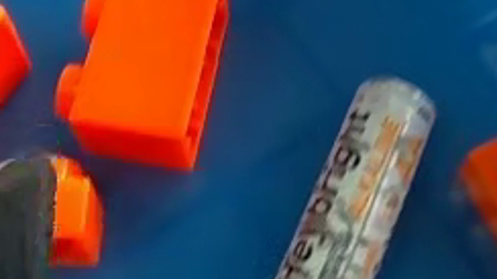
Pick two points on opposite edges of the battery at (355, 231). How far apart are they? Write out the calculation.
Physical size ≈ 1.3 cm
Opposite edges: (306, 210), (386, 245)
Size in pixels = sqrt((386 - 306)^2 + (245 - 210)^2) = 87 px
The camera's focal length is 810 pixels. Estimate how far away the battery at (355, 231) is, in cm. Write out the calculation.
Distance = focal length * physical size / size in pixels = 810 * 1.3 / 87 = 12.1 cm
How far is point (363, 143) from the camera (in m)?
0.129
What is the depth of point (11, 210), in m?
0.081
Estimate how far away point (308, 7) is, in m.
0.150
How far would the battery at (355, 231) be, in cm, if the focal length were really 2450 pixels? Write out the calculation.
Distance = focal length * physical size / size in pixels = 2450 * 1.3 / 87 = 36.6 cm
